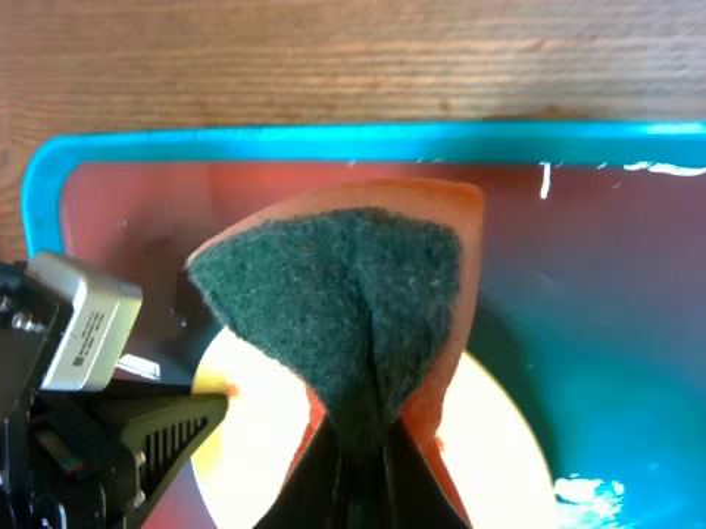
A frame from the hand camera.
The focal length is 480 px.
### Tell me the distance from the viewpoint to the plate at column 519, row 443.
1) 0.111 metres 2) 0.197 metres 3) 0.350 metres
2)

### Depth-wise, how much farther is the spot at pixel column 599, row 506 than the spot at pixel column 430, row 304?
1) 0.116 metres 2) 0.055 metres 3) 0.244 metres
1)

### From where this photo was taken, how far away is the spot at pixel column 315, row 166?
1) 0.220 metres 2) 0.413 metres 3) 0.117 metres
1)

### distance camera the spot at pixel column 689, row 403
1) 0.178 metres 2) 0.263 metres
1)

